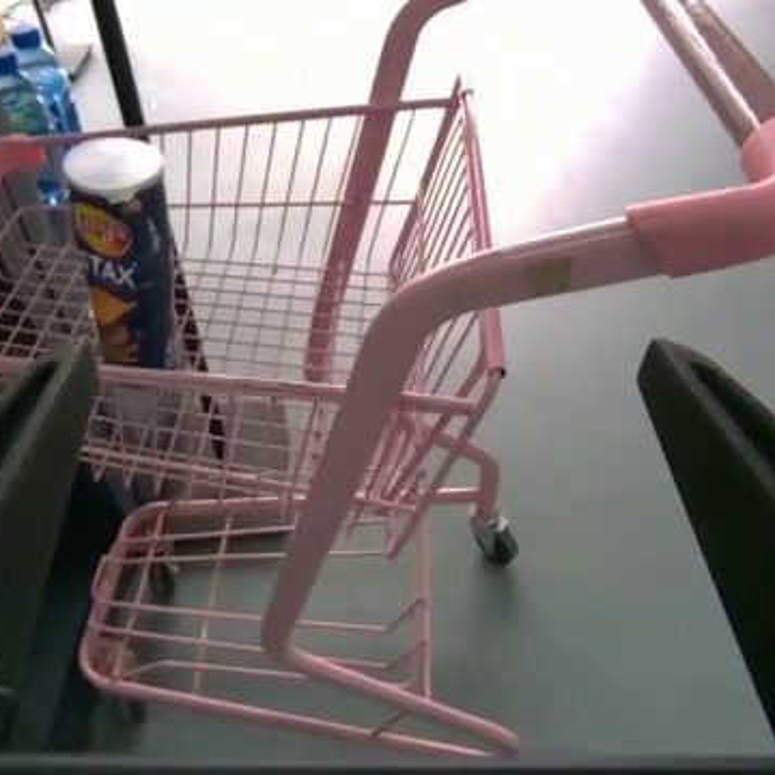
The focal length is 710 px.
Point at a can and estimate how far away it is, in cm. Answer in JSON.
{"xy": [113, 164], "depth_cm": 48.9}
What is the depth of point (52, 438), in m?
0.10
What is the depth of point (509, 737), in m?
0.81
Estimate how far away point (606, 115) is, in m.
2.12
